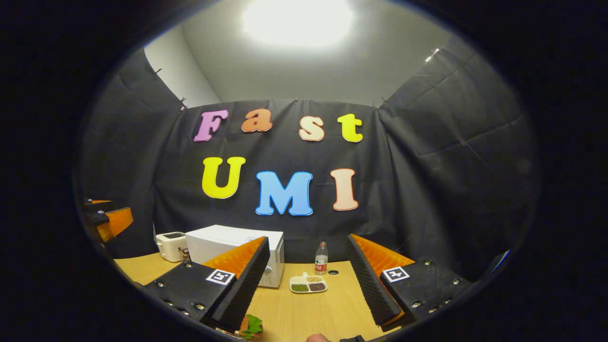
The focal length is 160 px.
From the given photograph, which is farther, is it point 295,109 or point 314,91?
point 314,91

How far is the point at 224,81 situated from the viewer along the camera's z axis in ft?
6.141

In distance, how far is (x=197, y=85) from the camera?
1.541 m

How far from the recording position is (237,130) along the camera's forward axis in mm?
985

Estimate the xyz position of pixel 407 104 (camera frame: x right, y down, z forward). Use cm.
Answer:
(67.4, -52.7, 74.8)

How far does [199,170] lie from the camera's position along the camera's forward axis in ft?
2.866

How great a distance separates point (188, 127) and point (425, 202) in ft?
5.910

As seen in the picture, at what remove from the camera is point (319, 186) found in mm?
934

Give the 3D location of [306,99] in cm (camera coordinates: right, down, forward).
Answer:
(0.1, -70.0, 113.2)

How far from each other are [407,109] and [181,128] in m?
1.780

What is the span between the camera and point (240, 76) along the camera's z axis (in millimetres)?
1806

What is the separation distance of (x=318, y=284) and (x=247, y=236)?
409mm

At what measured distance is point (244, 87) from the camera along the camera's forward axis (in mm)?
2076

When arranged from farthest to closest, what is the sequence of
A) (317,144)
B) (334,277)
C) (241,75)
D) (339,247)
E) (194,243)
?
1. (241,75)
2. (317,144)
3. (339,247)
4. (334,277)
5. (194,243)

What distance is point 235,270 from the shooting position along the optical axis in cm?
7.9

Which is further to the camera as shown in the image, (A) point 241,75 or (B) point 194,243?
(A) point 241,75

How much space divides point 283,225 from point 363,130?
95.3 cm

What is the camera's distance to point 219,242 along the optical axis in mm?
466

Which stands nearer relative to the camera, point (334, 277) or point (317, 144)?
point (334, 277)

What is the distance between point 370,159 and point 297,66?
1.837m

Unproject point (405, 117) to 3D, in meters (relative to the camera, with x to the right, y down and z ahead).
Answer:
(0.659, -0.423, 0.785)

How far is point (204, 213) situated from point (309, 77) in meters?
2.304

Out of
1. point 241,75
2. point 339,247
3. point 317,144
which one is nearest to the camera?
point 339,247
